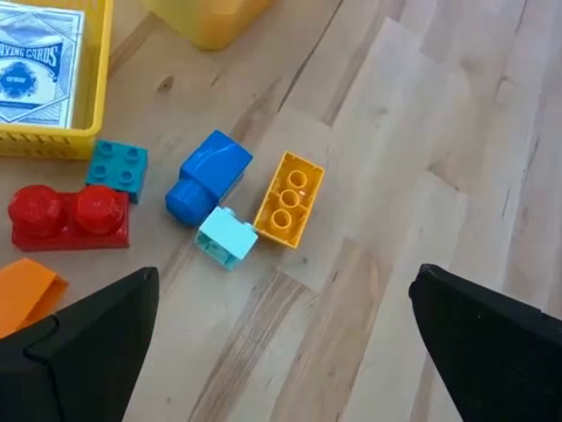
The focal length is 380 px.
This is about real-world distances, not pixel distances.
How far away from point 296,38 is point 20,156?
0.241 meters

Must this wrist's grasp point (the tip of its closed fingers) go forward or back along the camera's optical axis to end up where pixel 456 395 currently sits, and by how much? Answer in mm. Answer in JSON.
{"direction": "back", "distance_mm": 20}

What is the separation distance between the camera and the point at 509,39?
16.82 inches

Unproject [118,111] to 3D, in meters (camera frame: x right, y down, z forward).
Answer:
(-0.117, -0.071, 0.264)

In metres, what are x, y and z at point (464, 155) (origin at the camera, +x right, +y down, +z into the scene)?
(0.161, -0.049, 0.348)

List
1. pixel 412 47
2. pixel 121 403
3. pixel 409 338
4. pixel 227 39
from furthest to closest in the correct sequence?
pixel 412 47 → pixel 227 39 → pixel 409 338 → pixel 121 403

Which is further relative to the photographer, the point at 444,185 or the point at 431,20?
the point at 431,20

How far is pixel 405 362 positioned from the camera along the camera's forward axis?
0.265 metres

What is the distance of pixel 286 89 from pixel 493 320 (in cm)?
26.9

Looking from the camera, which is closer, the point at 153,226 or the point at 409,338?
the point at 153,226

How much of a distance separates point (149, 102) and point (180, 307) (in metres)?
0.151

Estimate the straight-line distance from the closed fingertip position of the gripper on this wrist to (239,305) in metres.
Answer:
0.143

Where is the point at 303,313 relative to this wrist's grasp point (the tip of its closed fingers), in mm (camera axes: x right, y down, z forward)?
(14, 48, 145)

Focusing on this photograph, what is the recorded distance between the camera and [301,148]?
0.299m

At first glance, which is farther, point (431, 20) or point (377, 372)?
point (431, 20)

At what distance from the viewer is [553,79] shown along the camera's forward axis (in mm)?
424

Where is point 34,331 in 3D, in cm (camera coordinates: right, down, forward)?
(-4.4, 2.1, 6.4)

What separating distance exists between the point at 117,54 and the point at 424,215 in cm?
27.0

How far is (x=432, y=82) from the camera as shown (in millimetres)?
368

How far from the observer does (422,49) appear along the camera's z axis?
1.246 ft

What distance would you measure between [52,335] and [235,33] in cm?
29.3

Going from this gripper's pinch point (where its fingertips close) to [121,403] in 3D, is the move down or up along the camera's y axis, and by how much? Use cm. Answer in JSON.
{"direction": "down", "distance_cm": 2.3}

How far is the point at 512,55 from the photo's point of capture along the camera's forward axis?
0.418 metres

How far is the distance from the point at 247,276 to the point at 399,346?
0.117 metres

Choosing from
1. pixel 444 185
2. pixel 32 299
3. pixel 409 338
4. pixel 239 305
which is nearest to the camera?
pixel 32 299

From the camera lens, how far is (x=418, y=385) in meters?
0.262

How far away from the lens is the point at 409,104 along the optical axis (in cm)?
34.9
